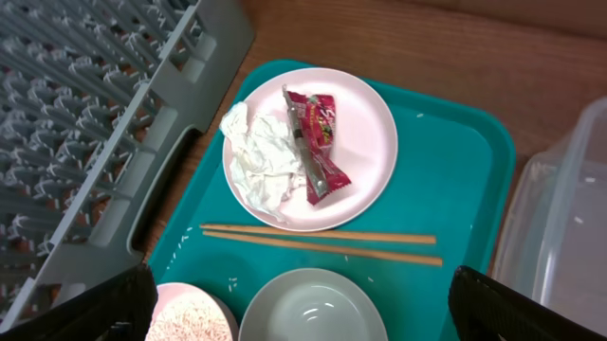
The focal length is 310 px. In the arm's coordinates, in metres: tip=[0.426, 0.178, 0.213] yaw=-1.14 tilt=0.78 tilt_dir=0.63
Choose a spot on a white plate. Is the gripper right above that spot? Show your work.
White plate: at (365, 147)
Spot straight below the gripper: (339, 277)
Offset right in the image ≈ 0.028 m
Offset up in the image ≈ 0.128 m
Image right, in the arm's axes = (cos(yaw), sin(yaw)) = (cos(-1.14), sin(-1.14)) = (0.418, -0.909)
Image up, in the arm's axes = (-sin(yaw), cos(yaw)) = (0.909, 0.418)
Move = offset right × image right + offset up × image up = 0.028 × (0.418, -0.909) + 0.128 × (0.909, 0.418) = (0.128, 0.028) m
Target = tip + move = (0.426, 0.178) + (0.128, 0.028) = (0.554, 0.206) m
Distance to move = √(0.128² + 0.028²) = 0.131 m
Lined up (within 0.02 m)? 0.131 ≥ 0.02, so no
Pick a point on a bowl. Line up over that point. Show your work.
Bowl: at (310, 306)
Spot straight below the gripper: (339, 277)
Offset right in the image ≈ -0.031 m
Offset up in the image ≈ -0.027 m
Image right, in the arm's axes = (cos(yaw), sin(yaw)) = (cos(-1.14), sin(-1.14)) = (0.418, -0.909)
Image up, in the arm's axes = (-sin(yaw), cos(yaw)) = (0.909, 0.418)
Move = offset right × image right + offset up × image up = -0.031 × (0.418, -0.909) + (-0.027) × (0.909, 0.418) = (-0.038, 0.017) m
Target = tip + move = (0.426, 0.178) + (-0.038, 0.017) = (0.388, 0.195) m
Distance to move = √((-0.038)² + 0.017²) = 0.042 m
Lined up to begin with (within 0.02 m)? 0.042 ≥ 0.02, so no
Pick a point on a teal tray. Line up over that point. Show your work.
Teal tray: at (441, 199)
Spot straight below the gripper: (339, 277)
Offset right in the image ≈ 0.097 m
Offset up in the image ≈ 0.073 m
Image right, in the arm's axes = (cos(yaw), sin(yaw)) = (cos(-1.14), sin(-1.14)) = (0.418, -0.909)
Image up, in the arm's axes = (-sin(yaw), cos(yaw)) = (0.909, 0.418)
Move = offset right × image right + offset up × image up = 0.097 × (0.418, -0.909) + 0.073 × (0.909, 0.418) = (0.107, -0.058) m
Target = tip + move = (0.426, 0.178) + (0.107, -0.058) = (0.533, 0.120) m
Distance to move = √(0.107² + (-0.058)²) = 0.122 m
Lined up to begin with (within 0.02 m)? 0.122 ≥ 0.02, so no
